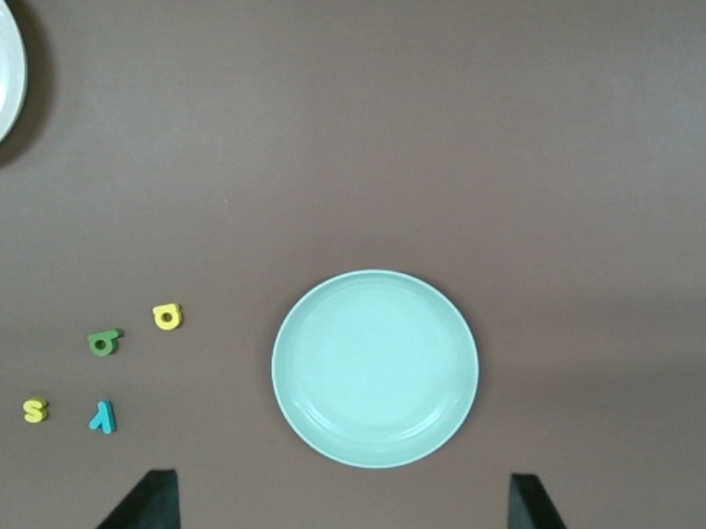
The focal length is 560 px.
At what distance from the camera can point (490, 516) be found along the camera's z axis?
1.871ft

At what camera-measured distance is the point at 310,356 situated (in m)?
0.558

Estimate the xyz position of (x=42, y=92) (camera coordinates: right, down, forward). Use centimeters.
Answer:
(-29.5, -16.4, 55.4)

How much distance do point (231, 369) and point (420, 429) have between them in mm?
200

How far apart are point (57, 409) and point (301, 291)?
11.41 inches

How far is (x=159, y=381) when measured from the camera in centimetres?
58.4

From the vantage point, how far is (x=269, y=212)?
0.551 metres

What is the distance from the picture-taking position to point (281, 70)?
20.96 inches

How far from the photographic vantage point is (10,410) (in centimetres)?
60.3

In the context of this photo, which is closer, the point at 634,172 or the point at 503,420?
the point at 634,172

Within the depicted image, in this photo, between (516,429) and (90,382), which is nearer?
(516,429)

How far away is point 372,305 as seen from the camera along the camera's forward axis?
1.793 ft

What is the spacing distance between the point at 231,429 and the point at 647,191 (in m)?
0.474

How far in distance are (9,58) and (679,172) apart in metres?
0.631

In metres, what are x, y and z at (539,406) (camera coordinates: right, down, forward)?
(0.188, 0.143, 0.550)

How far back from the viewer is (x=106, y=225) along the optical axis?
0.567 meters

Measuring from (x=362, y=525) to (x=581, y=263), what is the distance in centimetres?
35.2

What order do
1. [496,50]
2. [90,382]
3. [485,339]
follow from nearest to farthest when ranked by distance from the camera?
[496,50]
[485,339]
[90,382]

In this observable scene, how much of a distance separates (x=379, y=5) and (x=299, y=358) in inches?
13.38

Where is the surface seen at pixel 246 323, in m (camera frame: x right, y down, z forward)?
(-0.106, 0.059, 0.568)

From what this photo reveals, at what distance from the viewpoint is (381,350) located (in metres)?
0.553

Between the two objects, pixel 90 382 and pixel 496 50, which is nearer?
pixel 496 50

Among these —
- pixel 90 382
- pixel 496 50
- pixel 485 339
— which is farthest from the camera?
pixel 90 382
